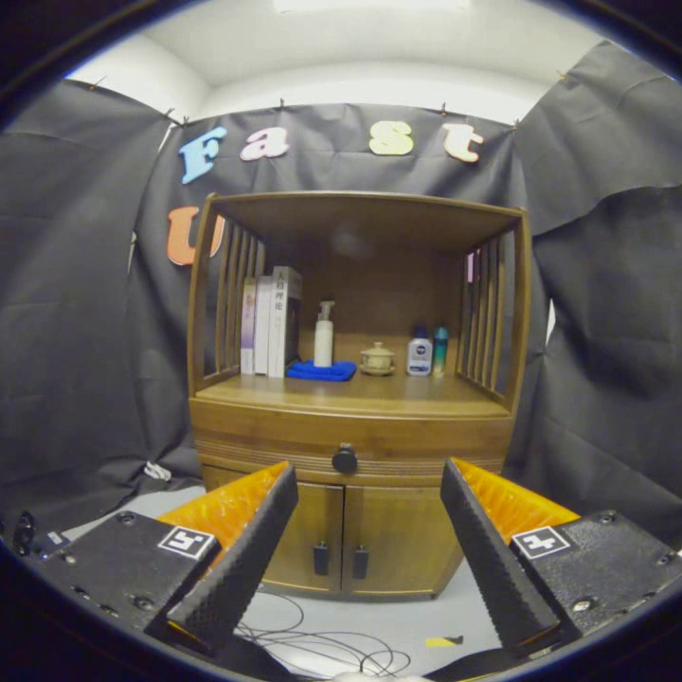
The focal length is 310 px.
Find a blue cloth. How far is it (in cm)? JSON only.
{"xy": [303, 370], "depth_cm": 66.6}
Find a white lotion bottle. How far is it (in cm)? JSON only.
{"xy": [324, 330], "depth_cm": 75.5}
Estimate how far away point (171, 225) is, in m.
1.02
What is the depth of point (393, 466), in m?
0.47
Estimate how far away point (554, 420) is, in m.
0.90
